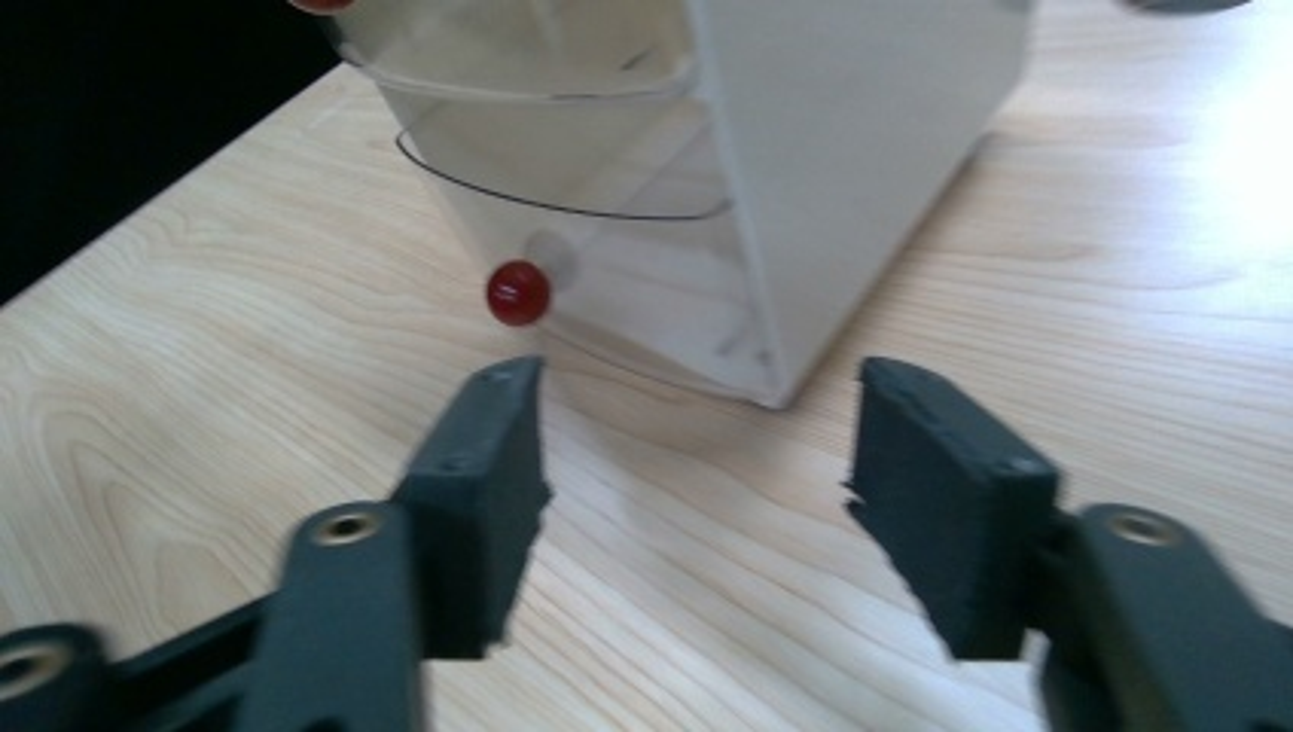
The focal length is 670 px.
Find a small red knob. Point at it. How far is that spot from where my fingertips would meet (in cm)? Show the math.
Where the fingertips would meet: pixel (697, 404), depth ≈ 11.2 cm
Small red knob: pixel (519, 291), depth ≈ 17.5 cm
Forward = object depth − fingertip depth = 17.5 − 11.2 = 6.3 cm
Right of the fingertips ≈ -4.2 cm
Down from the fingertips ≈ -2.6 cm
Distance = √(forward² + right² + down²) = √(6.3² + (-4.2)² + (-2.6)²) = 8.0 cm
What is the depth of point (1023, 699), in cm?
12.6
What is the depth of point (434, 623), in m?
0.07
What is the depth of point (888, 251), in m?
0.20
